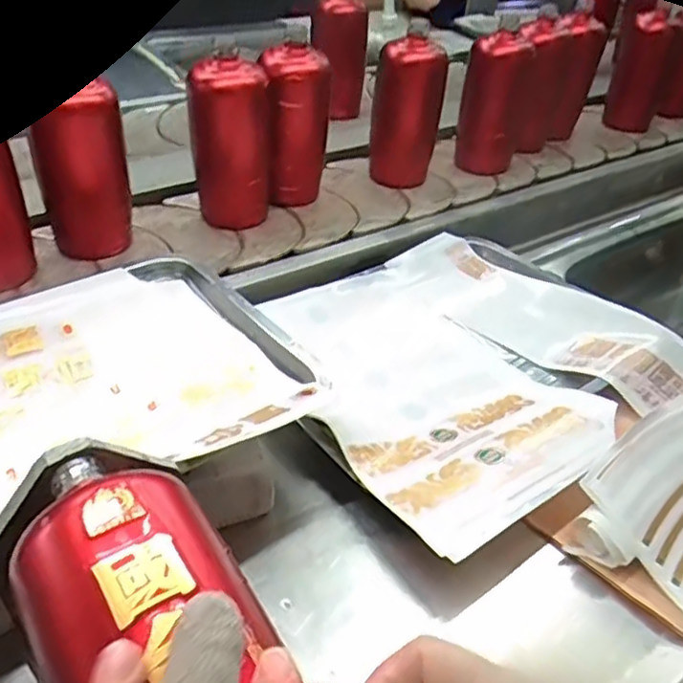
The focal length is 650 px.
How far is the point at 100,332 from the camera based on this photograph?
0.516 metres

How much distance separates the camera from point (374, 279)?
66.9 centimetres

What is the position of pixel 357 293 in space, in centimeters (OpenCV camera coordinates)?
(1.6, -4.8, 65.1)

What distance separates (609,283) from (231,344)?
2.228 feet

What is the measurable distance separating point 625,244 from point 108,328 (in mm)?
701

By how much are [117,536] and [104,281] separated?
37.0cm

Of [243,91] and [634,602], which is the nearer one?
[634,602]

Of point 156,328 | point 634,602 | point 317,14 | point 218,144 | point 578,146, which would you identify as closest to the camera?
point 634,602

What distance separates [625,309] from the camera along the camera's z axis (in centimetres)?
62.2

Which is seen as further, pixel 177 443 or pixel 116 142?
pixel 116 142

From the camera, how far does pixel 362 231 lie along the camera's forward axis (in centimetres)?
74.0

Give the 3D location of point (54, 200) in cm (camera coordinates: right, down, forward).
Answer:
(-28.1, -13.8, 63.5)

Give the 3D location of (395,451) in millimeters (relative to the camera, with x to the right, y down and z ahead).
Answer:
(39, 80, 469)

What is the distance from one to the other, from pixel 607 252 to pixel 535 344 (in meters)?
0.381

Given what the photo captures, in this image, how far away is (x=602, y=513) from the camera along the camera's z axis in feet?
1.355

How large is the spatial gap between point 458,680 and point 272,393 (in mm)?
262

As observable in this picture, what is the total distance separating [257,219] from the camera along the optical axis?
749mm

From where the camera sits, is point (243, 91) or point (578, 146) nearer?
point (243, 91)

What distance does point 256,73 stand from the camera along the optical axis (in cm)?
66.2

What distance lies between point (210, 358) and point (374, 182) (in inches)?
18.05

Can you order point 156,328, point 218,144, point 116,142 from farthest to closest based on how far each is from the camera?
point 218,144
point 116,142
point 156,328

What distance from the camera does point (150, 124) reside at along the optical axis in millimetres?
969

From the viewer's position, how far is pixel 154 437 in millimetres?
428
